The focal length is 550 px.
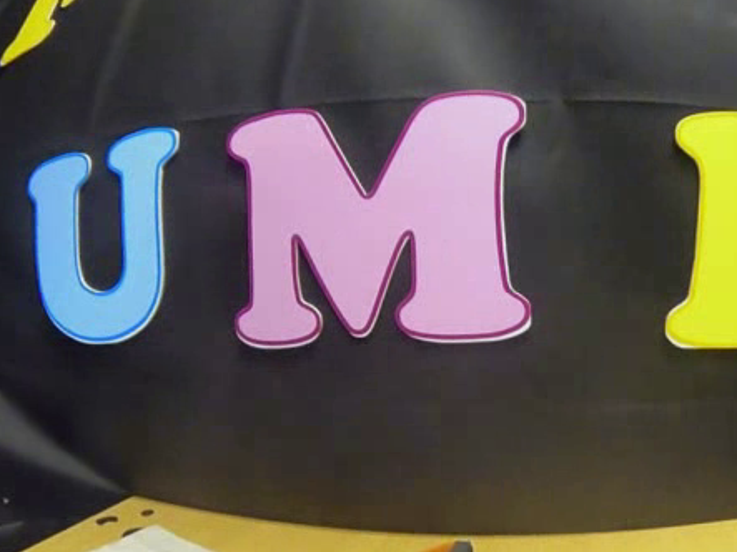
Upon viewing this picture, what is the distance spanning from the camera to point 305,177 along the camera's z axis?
62.3cm

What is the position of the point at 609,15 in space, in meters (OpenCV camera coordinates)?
(0.250, -0.367, 0.532)

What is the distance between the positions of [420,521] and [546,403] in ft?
0.841

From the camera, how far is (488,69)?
57.4 centimetres

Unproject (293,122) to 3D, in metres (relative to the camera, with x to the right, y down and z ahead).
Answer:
(-0.105, -0.206, 0.631)

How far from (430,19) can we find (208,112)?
307mm

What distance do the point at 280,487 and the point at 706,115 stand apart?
2.528 ft

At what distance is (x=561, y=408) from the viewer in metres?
0.563

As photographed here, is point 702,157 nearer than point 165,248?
Yes

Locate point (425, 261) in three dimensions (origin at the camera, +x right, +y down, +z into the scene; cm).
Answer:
(6.2, -1.7, 58.8)

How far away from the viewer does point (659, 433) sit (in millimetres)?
532

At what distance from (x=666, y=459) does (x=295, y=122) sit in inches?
25.54

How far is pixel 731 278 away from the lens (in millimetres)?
495

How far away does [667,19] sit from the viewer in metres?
0.511

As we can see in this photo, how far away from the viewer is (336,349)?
63.6 centimetres

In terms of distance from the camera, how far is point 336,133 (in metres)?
0.621

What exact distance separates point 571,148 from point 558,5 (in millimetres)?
216

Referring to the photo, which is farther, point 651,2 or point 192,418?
point 192,418

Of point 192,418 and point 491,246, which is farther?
point 192,418

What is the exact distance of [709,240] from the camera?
1.647 ft

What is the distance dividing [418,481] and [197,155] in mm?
544
